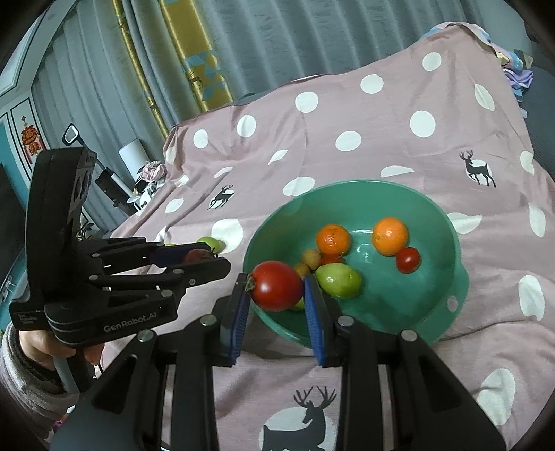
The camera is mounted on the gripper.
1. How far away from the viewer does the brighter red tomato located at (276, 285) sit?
0.104 meters.
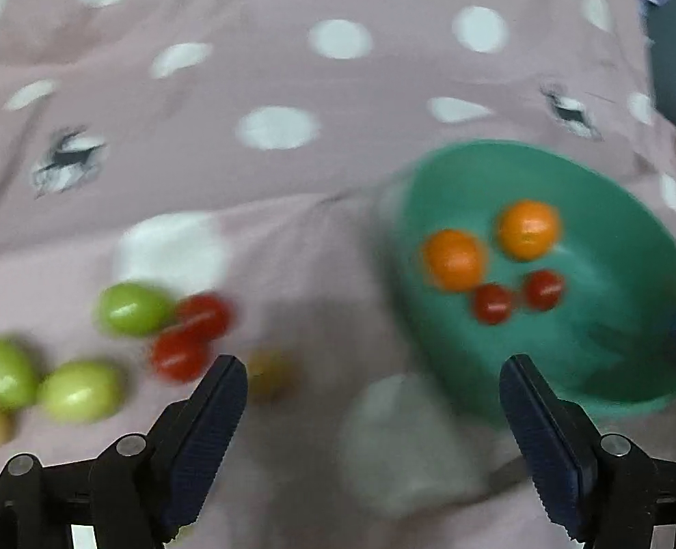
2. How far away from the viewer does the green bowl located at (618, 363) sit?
0.238 meters.
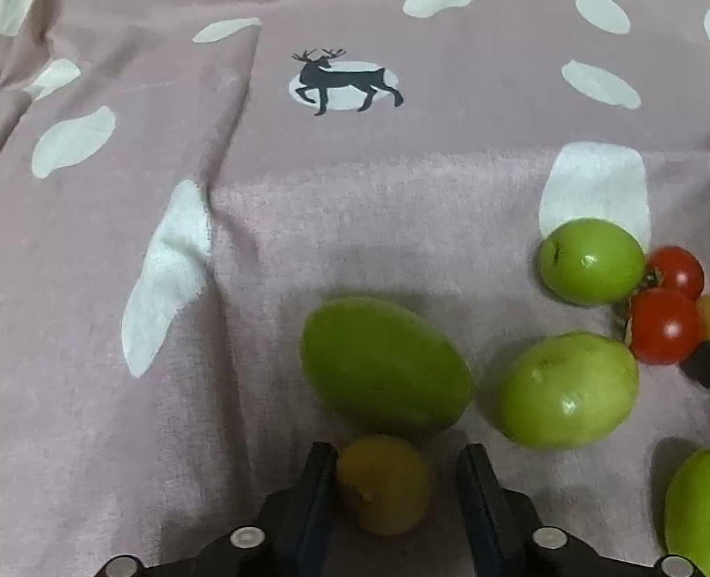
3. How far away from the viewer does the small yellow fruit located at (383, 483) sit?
0.097 meters.
